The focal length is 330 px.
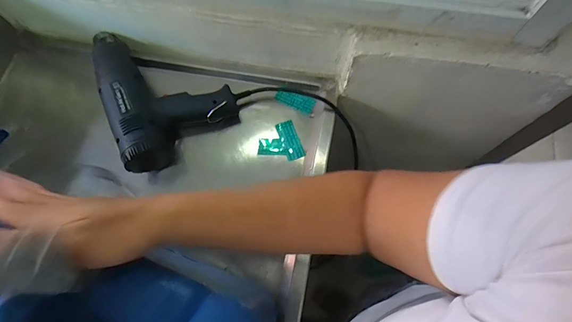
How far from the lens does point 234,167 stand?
512 mm

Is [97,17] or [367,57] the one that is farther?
[97,17]

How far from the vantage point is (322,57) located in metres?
0.50

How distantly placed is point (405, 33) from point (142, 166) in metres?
0.42

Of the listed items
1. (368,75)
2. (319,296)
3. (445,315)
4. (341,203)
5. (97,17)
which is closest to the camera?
(445,315)

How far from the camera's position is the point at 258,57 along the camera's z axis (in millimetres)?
535

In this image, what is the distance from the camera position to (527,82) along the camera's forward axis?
42.4 centimetres

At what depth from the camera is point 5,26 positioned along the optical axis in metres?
0.57

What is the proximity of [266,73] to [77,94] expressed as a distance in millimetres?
426

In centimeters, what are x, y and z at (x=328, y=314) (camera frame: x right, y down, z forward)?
(15.6, 56.7, 119.7)

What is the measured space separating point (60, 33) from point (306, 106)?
459 millimetres

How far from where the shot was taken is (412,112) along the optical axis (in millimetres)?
548

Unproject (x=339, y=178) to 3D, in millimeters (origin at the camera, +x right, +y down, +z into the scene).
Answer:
(53, 17, 321)

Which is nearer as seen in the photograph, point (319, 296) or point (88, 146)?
point (88, 146)

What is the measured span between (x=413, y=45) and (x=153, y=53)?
1.398 feet

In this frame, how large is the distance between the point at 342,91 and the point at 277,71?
0.11 m

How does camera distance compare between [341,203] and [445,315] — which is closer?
[445,315]

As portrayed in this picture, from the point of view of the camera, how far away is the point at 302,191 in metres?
0.30

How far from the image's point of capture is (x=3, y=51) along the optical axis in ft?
1.97

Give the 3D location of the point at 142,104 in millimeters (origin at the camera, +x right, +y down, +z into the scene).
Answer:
(-212, -84, 480)

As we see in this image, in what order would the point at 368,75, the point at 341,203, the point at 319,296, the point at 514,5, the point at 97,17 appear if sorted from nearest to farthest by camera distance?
the point at 341,203, the point at 514,5, the point at 368,75, the point at 97,17, the point at 319,296

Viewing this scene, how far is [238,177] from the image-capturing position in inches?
20.25

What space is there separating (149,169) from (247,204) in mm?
271
